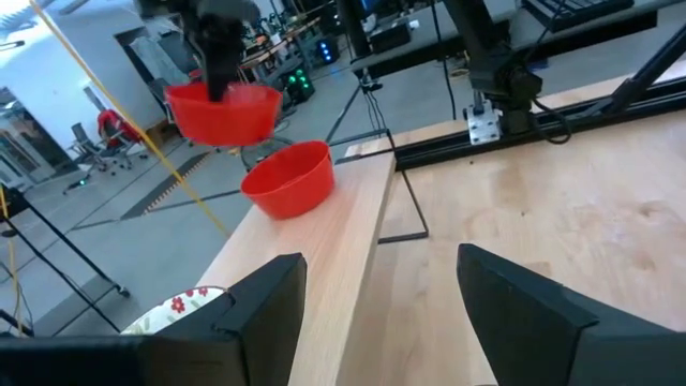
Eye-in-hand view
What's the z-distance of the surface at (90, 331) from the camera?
The surface at (90, 331) appears at a camera distance of 7.1 ft.

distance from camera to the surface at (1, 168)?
From the viewpoint of this photo, the surface at (1, 168) is 15.2 ft away.

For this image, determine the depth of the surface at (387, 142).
From the look of it, the surface at (387, 142) is 2.7 ft from the camera.

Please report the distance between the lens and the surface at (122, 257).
The distance between the camera and the surface at (122, 257) comes out to 9.6 ft.

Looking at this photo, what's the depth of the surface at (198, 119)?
The depth of the surface at (198, 119) is 1.1 ft.

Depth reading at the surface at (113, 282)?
The estimated depth of the surface at (113, 282) from the camera is 7.9 ft.

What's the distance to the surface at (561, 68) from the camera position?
Looking through the camera, the surface at (561, 68) is about 8.4 ft away.

